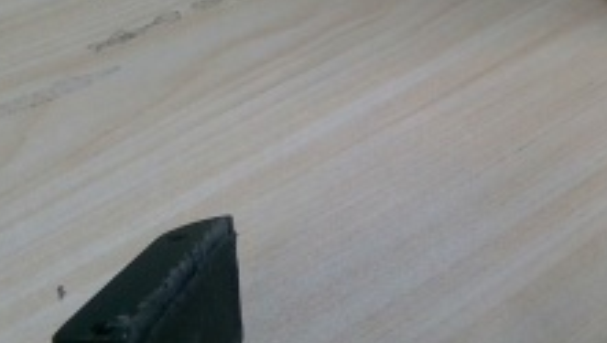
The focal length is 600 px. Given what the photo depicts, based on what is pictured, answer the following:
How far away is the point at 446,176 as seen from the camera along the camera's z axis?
0.157 metres

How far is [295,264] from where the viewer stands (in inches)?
5.78

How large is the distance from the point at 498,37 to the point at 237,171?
93 mm

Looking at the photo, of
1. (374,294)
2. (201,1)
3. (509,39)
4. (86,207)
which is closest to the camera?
(374,294)

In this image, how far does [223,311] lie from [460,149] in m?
0.092

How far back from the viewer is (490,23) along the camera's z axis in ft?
0.623

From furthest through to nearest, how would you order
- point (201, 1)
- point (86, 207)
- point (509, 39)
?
point (201, 1) → point (509, 39) → point (86, 207)

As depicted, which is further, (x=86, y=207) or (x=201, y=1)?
(x=201, y=1)

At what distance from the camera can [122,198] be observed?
0.536 ft

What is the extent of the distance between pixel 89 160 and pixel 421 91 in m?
0.094

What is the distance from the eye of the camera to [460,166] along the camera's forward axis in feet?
0.521

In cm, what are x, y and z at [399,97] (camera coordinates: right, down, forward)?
(2.9, -2.2, 17.5)

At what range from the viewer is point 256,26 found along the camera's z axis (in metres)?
0.197

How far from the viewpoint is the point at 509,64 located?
17.9 centimetres

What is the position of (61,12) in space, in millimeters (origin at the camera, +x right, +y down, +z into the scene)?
(-75, -50, 208)

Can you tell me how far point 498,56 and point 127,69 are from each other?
112 mm

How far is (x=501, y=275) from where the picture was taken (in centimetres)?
13.9

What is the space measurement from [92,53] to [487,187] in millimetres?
125

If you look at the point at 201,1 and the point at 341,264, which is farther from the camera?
the point at 201,1

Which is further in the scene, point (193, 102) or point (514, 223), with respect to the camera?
point (193, 102)

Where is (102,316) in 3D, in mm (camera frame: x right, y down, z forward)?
(-22, 17, 72)

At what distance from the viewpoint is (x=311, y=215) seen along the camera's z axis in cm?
15.5

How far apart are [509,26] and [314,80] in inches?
2.63
